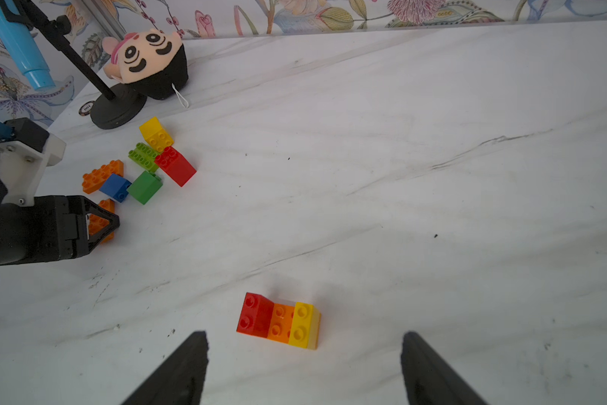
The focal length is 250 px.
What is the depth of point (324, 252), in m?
0.29
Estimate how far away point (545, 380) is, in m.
0.20
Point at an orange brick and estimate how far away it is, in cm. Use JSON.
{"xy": [93, 179], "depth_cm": 40.2}
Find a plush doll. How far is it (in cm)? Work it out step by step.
Location: (146, 63)
Endpoints: (103, 70), (186, 61)
Size in pixels = sqrt((186 - 103)**2 + (70 - 61)**2) = 83 px
Physical size ~ 14.4 cm
Depth = focal length * physical size / size in pixels = 250 * 14.4 / 83 = 43.4 cm
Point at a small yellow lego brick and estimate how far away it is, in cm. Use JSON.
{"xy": [305, 323], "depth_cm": 21.3}
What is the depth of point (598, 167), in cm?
26.8
